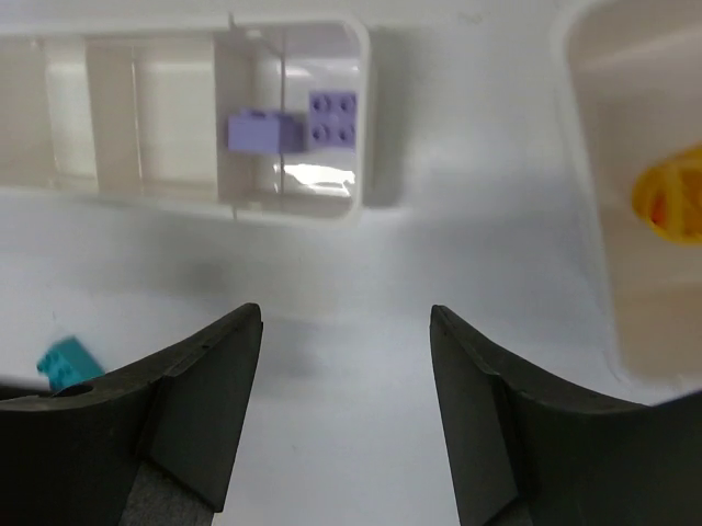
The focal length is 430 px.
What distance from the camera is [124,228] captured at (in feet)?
1.06

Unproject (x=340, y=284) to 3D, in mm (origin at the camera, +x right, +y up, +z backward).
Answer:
(-13, -16, -286)

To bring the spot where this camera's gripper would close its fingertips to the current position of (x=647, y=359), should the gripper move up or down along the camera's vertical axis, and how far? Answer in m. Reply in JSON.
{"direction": "down", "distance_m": 0.021}

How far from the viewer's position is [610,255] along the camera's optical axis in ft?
0.77

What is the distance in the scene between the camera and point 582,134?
226 mm

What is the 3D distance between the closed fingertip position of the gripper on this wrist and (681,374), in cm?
12.8

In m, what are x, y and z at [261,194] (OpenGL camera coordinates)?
(-0.065, 0.043, -0.282)

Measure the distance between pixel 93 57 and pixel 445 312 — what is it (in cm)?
26.5

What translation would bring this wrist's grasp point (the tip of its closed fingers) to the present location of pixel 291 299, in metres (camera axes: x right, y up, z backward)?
(-0.042, -0.008, -0.149)

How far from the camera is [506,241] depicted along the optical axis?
251mm

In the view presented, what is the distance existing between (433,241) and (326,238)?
0.228ft

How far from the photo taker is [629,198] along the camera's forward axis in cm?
22.7

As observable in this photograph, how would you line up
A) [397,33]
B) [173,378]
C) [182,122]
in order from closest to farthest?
[173,378] < [397,33] < [182,122]

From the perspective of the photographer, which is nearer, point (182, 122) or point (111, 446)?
point (111, 446)

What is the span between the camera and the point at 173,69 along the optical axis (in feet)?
0.92

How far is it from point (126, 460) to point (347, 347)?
0.23 metres

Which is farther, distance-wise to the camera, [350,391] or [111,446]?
[350,391]

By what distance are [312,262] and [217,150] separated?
0.09m

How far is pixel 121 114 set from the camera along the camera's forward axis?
28.6 cm

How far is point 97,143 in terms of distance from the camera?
0.27 metres

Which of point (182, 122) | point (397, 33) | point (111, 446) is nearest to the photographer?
point (111, 446)

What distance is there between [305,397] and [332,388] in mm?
24

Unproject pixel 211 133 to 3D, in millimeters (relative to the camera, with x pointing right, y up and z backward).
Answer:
(-100, 85, -286)

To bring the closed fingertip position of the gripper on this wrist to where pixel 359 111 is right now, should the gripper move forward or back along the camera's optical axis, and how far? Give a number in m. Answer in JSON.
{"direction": "forward", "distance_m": 0.050}

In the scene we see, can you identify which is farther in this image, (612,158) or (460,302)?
(460,302)

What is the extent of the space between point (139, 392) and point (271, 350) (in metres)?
0.24

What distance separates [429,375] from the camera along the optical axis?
28.3cm
